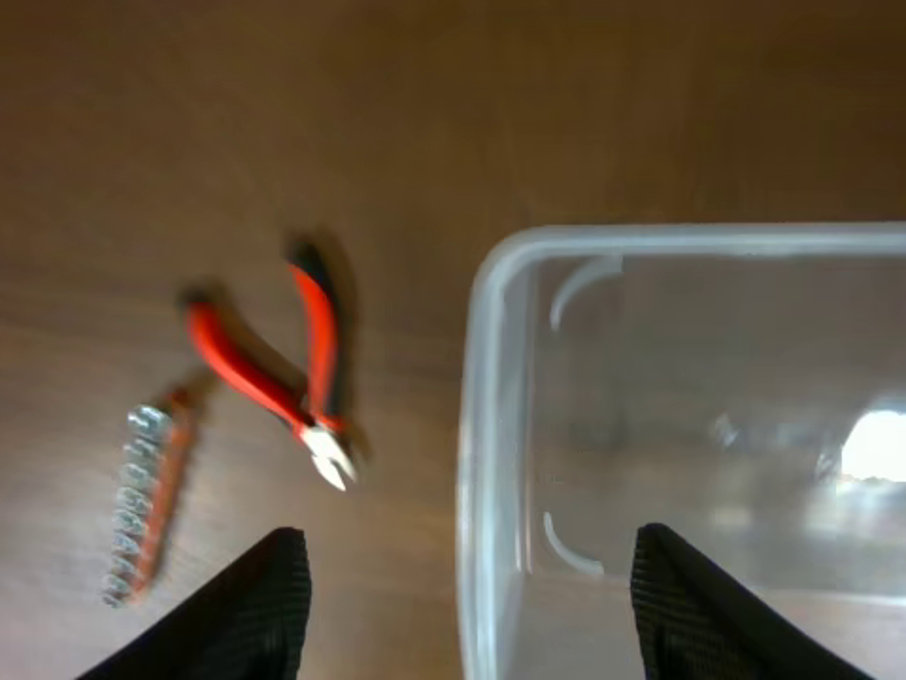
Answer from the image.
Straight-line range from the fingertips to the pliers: 19.7 cm.
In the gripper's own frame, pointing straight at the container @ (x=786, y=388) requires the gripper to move down.
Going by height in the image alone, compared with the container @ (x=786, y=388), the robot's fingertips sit lower.
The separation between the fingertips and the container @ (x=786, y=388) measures 20.7 cm.
